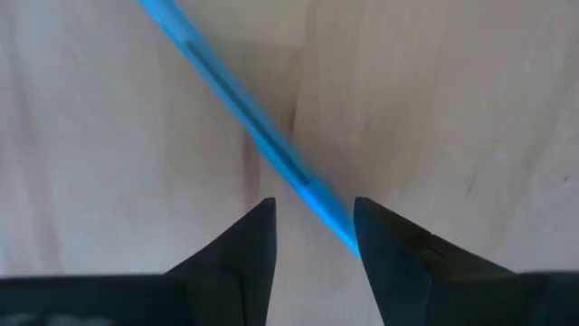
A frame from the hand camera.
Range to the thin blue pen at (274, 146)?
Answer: 10.4 cm
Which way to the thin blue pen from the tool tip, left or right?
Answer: left
